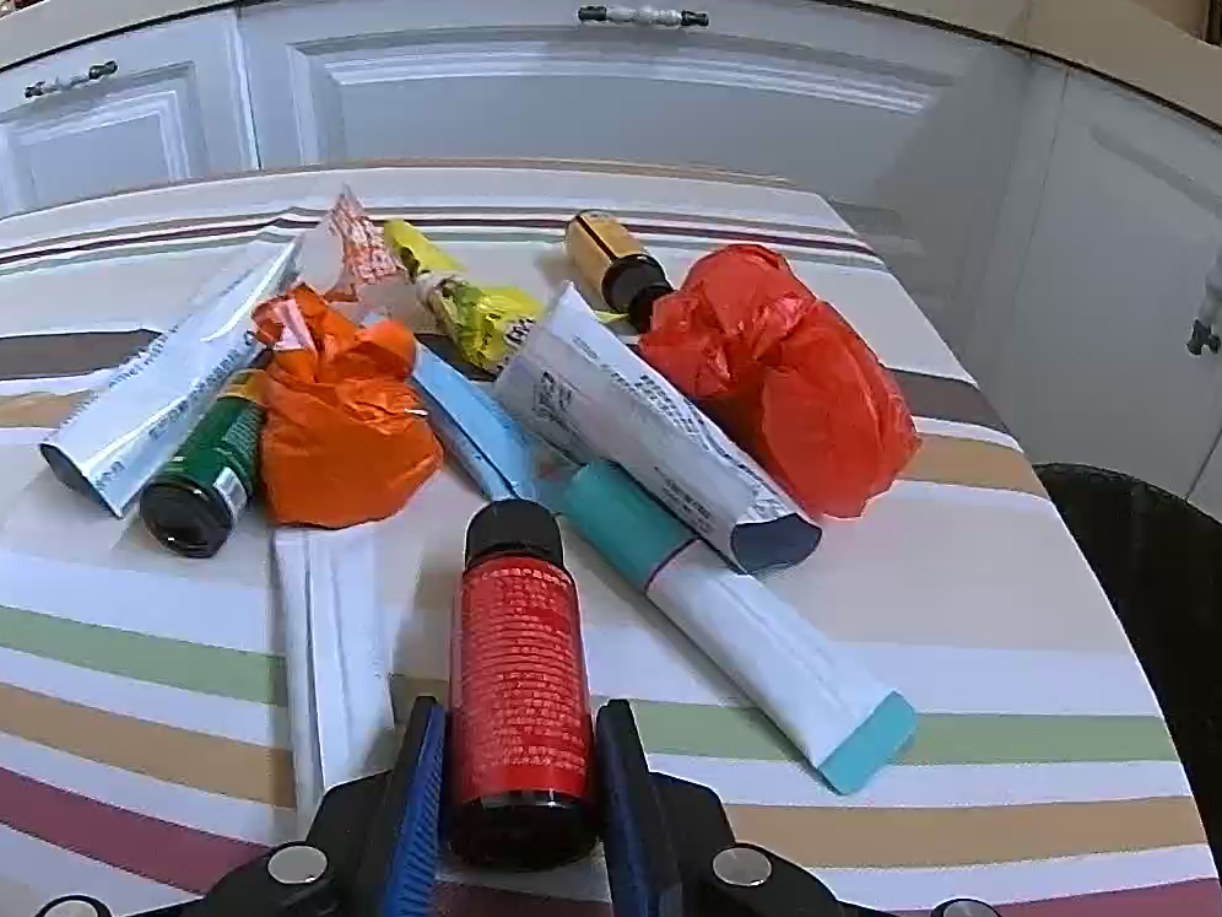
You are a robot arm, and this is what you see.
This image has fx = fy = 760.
Q: Which is closer to where the photo was taken from, the yellow wrapper or the green bottle @ (200, 478)? Tell me briefly.
A: It's the green bottle.
Q: Width of the red bottle @ (524, 679) please. Tell me briefly.
A: roughly 2.3 centimetres
Q: Which of the white box or the silver-white tube @ (177, 386) is the shorter distance from the camera? Tell me briefly.
A: The white box is closest.
Q: Camera-wise, the red bottle @ (524, 679) or the crumpled orange bag @ (339, 431), which is closer? Tell me briefly.
A: Looks like the red bottle.
Q: Q: distance between the red-orange bag @ (778, 373) and the red bottle @ (524, 679)? Tell me briefly.
A: Somewhere around 9.5 centimetres.
